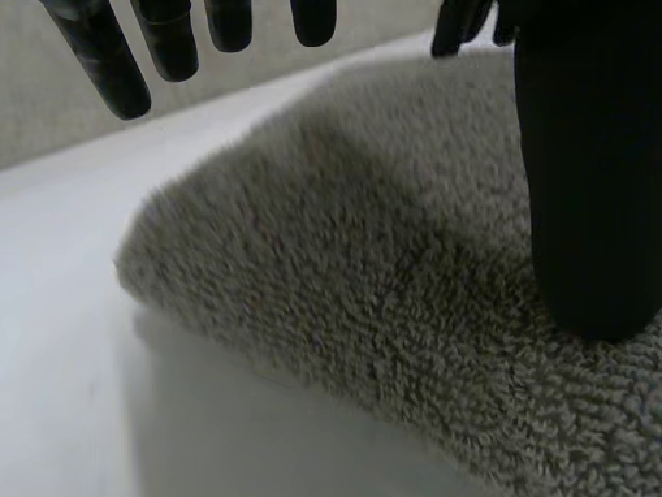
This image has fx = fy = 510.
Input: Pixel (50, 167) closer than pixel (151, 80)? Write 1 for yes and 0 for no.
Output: 1
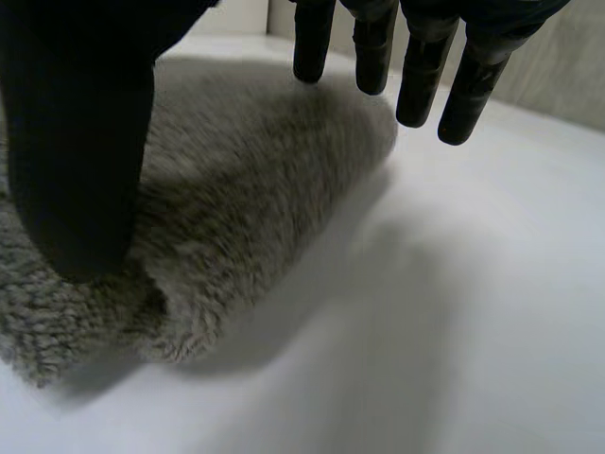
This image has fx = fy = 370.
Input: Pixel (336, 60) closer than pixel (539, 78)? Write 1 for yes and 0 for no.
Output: 0
